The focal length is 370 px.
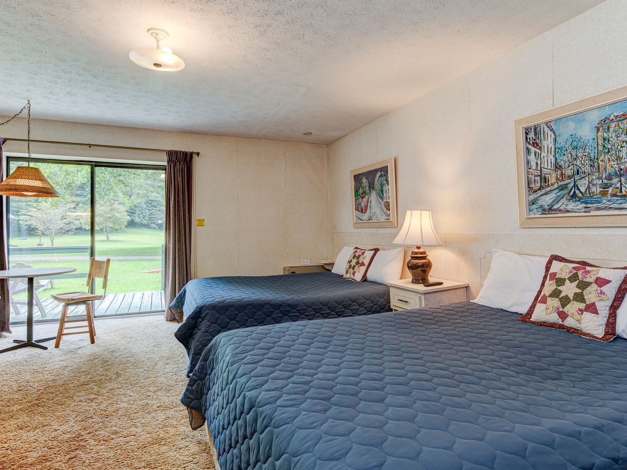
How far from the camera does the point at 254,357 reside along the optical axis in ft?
5.40

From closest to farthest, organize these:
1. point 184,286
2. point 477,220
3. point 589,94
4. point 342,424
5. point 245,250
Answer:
point 342,424 < point 589,94 < point 477,220 < point 184,286 < point 245,250

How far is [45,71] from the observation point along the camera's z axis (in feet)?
9.81

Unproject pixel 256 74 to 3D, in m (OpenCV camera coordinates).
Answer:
(-0.49, -1.39, 3.14)

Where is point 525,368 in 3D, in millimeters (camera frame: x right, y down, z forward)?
(855, 538, 1530)

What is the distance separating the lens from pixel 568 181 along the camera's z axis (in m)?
2.41

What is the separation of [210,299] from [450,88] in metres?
2.81

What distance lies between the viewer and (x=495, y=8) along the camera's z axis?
7.32ft

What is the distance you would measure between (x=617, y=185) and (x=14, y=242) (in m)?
5.94

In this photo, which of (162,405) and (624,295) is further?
(162,405)

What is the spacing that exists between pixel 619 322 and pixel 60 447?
3.02 metres

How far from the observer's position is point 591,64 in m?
2.27

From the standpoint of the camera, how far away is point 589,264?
221 centimetres

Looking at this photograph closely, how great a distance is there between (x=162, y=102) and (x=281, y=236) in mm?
2481

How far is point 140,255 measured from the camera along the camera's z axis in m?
5.07

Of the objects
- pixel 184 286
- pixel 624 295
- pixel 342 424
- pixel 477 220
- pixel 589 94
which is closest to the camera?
pixel 342 424

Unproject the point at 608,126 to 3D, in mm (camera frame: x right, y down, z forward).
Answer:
(1736, -644, 2188)

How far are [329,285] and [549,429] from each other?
277 cm

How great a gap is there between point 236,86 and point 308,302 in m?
2.08

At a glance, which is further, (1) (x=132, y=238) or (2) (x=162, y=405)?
(1) (x=132, y=238)

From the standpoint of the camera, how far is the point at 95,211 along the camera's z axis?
4.78 metres

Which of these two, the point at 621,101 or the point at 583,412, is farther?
the point at 621,101

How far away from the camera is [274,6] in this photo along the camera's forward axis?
2.16 m
